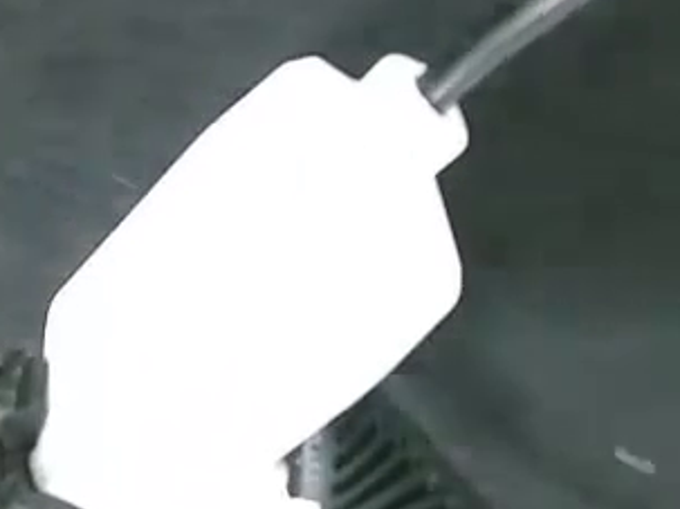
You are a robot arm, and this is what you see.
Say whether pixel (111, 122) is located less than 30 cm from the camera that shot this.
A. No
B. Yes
B
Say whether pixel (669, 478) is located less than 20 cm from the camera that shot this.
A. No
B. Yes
B
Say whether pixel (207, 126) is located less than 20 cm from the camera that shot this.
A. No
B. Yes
B
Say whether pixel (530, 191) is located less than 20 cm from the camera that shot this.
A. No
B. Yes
B
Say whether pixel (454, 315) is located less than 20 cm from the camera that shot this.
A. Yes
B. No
A
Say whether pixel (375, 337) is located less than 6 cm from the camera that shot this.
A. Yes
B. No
B
